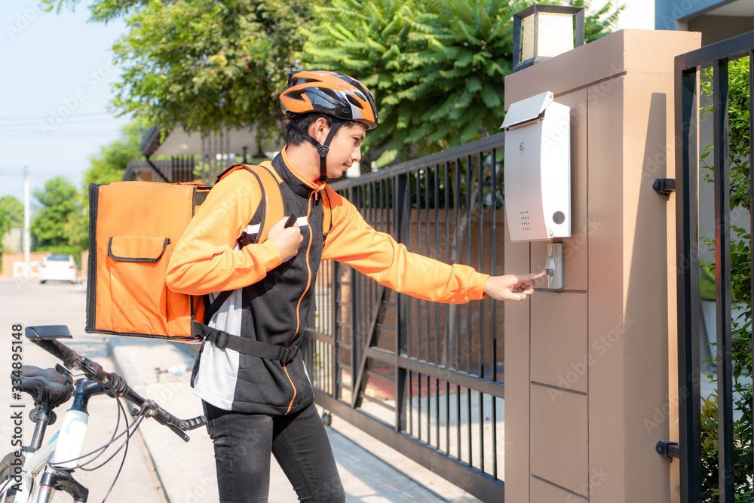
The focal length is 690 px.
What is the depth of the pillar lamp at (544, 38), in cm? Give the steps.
Edge pixels: (513, 38), (584, 38)
Real span ≈ 29.4 cm
Span in pixels = 584 − 513 = 71 px
Depth = focal length × real span ÷ span in pixels = 690 × 29.4 ÷ 71 = 285.7 cm
